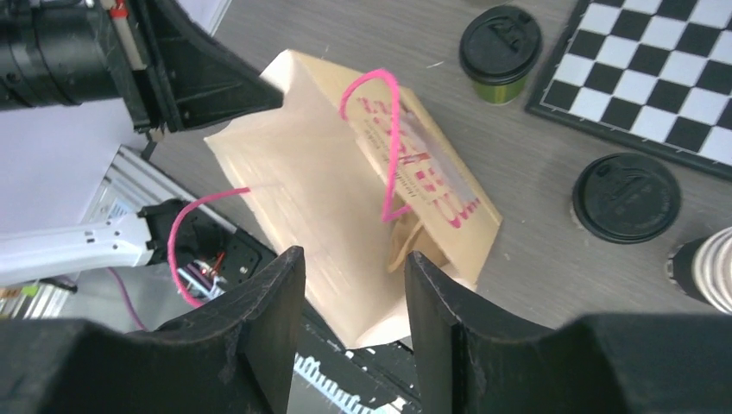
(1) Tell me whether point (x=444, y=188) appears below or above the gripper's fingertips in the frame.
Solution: Above.
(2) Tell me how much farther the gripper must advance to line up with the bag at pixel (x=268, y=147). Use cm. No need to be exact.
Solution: 16 centimetres.
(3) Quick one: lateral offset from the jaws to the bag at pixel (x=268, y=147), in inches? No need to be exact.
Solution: 3 inches to the left.
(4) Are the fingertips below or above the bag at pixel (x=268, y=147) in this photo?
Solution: Below.
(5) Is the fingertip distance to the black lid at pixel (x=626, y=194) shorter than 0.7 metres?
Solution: Yes.
